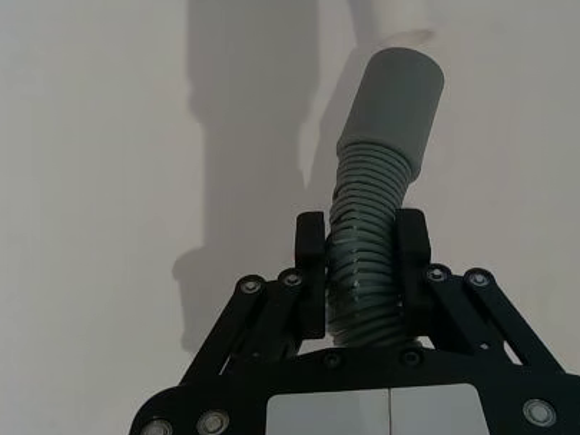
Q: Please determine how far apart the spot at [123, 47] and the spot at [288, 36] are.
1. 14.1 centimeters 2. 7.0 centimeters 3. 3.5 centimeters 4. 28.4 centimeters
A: 2
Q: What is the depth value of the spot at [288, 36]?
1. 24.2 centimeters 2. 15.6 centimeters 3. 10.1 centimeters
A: 1
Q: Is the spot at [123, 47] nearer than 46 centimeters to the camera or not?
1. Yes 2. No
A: 1
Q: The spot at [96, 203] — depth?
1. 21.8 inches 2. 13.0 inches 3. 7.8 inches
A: 3
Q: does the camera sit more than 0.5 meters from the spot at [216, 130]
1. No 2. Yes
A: 1
